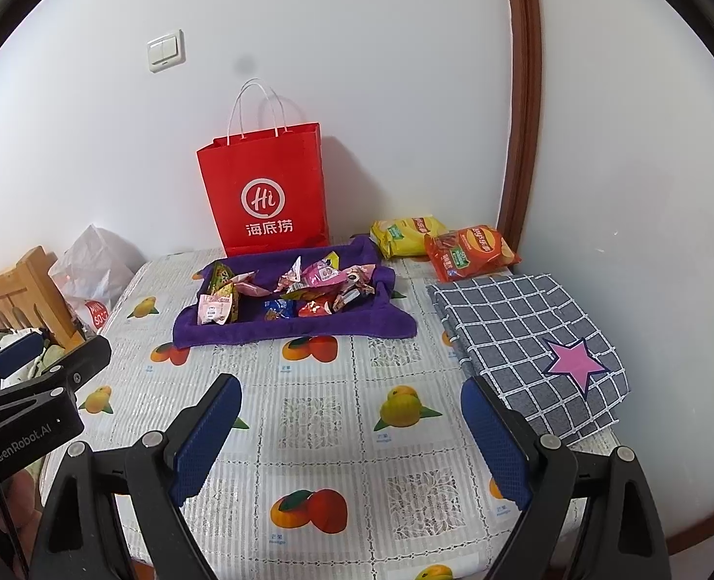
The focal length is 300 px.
1. Please tell me the depth of the pink star @ 577,365 as seen from the camera. Give it in cm. Answer in JSON.
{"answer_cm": 34.3}
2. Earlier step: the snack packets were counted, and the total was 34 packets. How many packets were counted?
34 packets
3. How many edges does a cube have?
Twelve edges
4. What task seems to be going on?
Sorting or packing snacks
5. What's the camera depth reading for the red paper bag @ 265,189? Give it in cm. Answer in JSON.
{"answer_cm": 51.9}
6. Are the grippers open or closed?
The two gripper fingers in view are apart, so it looks open.
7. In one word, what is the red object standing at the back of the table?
Bag
8. What is the distance between the camera and the red chip bag @ 470,253? Give it in cm. Answer in JSON.
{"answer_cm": 55.5}
9. What's the z-distance of the yellow chip bag @ 406,233 from the camera? Give it in cm. Answer in JSON.
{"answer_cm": 61.8}
